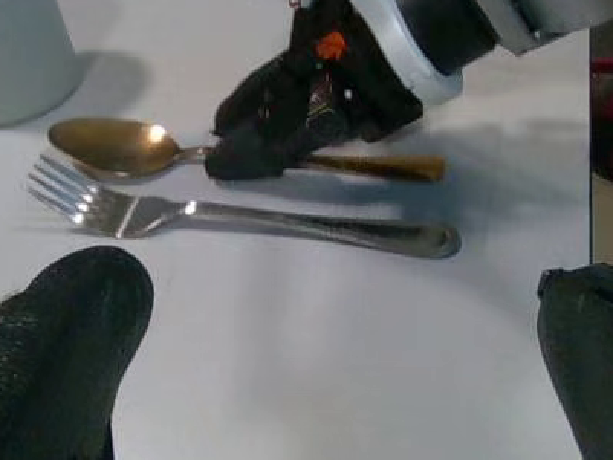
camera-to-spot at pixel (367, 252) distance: 10.1 inches
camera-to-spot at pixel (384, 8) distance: 8.3 inches
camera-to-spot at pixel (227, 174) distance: 11.2 inches
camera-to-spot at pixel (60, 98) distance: 13.5 inches
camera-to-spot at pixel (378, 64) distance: 9.1 inches
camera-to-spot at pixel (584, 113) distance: 12.2 inches
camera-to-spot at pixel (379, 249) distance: 10.1 inches
